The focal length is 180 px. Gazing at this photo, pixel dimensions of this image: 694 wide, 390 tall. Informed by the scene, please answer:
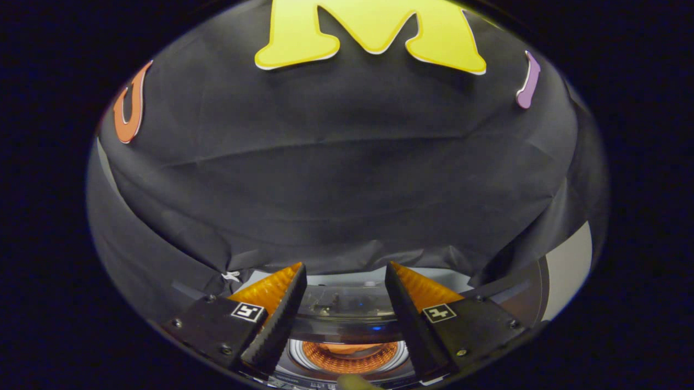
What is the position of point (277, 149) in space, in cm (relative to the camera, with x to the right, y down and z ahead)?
(-14.1, -10.6, 32.9)

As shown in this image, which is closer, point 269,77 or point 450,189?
point 269,77

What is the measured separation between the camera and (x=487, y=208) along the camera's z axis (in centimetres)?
60.9

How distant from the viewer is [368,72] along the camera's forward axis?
211mm

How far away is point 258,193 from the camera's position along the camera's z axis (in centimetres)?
43.6

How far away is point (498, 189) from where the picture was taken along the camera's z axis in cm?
50.9

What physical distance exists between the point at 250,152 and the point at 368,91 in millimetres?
269

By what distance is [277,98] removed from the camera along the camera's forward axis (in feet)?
0.780

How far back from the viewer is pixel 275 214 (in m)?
0.525

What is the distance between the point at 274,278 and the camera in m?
0.116

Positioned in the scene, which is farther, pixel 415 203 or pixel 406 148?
pixel 415 203

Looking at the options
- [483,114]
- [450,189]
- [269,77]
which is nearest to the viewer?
[269,77]

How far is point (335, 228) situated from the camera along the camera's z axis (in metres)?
0.635

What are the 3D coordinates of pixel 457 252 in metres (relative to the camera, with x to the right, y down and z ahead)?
(0.704, 0.421, 0.909)

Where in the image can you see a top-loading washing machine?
(510, 297)

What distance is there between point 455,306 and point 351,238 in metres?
0.680

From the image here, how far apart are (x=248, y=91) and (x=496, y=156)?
2.109 ft

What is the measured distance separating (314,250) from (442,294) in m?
0.771
